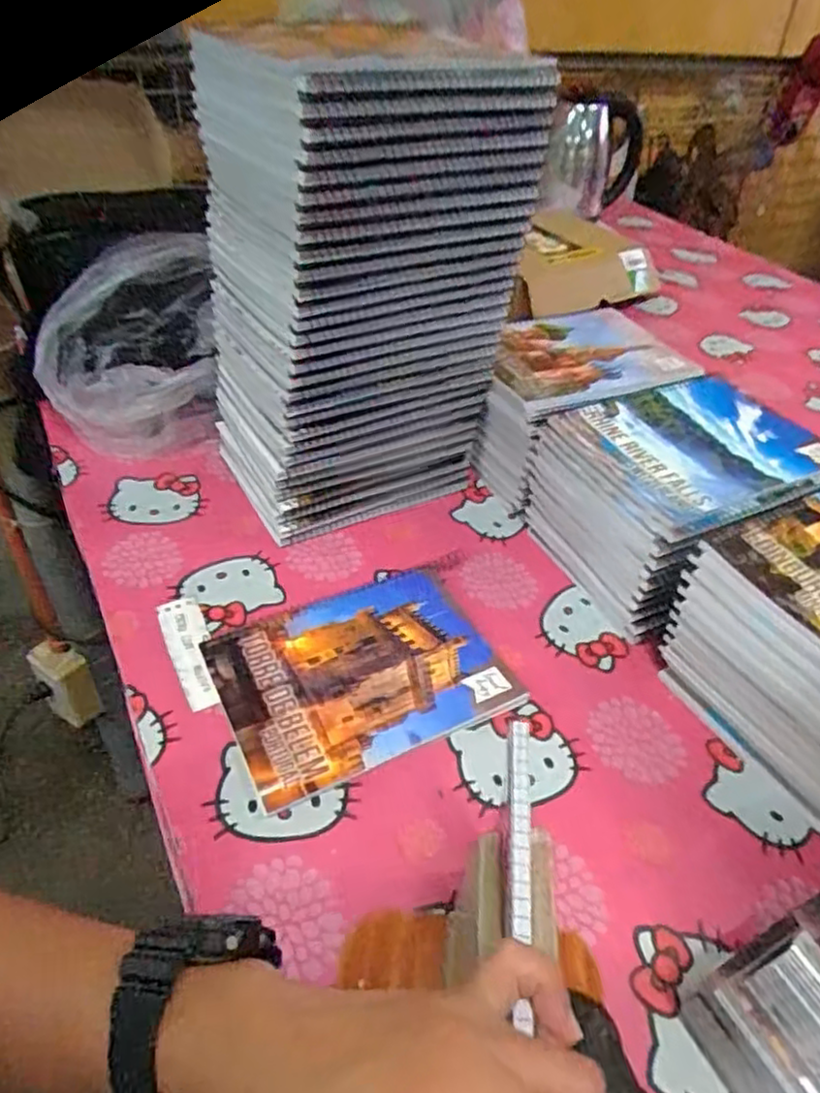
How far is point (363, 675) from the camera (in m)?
0.498
